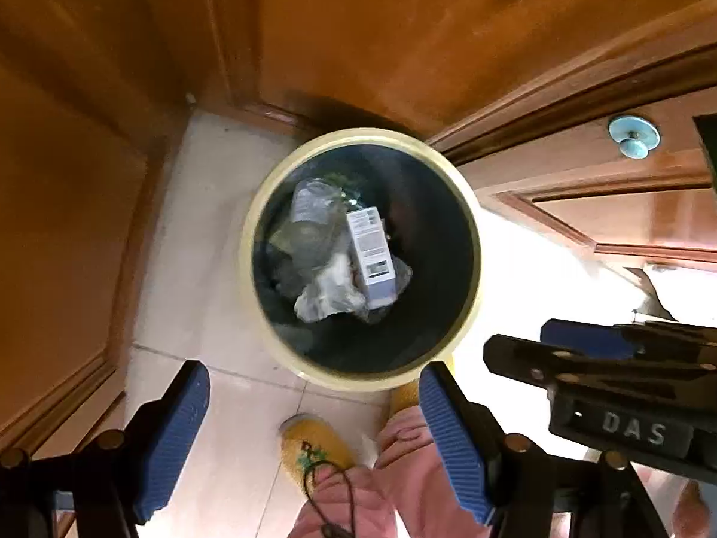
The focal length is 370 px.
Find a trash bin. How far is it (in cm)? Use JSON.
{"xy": [429, 207], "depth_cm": 39.5}
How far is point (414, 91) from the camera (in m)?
0.26
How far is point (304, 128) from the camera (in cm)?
43.3
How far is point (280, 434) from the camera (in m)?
0.57
